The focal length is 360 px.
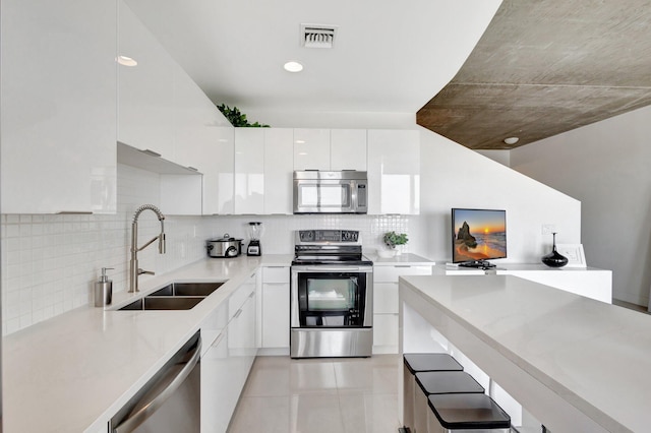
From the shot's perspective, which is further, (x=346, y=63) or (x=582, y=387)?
(x=346, y=63)

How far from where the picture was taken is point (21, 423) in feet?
2.84

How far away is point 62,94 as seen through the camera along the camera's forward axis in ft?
3.83

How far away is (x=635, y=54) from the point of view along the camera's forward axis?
301 centimetres

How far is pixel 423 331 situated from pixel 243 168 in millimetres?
2258

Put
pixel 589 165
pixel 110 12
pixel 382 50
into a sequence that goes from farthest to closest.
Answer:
1. pixel 589 165
2. pixel 382 50
3. pixel 110 12

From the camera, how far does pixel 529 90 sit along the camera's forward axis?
3.83 m

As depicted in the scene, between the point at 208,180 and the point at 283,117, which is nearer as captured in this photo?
the point at 208,180

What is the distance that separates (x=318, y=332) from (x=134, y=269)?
5.62 feet

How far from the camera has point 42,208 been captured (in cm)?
111

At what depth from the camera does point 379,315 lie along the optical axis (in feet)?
10.8

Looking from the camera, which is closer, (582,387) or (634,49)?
(582,387)

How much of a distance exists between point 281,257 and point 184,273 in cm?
111

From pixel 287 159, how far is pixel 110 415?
110 inches

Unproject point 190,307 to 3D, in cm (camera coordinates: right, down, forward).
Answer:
(-80, 54, 213)

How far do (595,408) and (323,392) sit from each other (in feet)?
6.85

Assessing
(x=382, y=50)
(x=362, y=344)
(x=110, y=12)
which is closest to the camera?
(x=110, y=12)

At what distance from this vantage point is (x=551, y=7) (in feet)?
7.74

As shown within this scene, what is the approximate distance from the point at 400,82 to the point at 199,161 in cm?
179

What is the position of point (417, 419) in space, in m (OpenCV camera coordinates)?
(0.46, 1.02, 1.81)

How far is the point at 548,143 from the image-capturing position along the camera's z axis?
619 cm

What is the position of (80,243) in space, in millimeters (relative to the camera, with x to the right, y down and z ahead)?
(-1191, 131, 1747)

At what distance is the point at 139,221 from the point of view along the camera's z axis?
235 cm
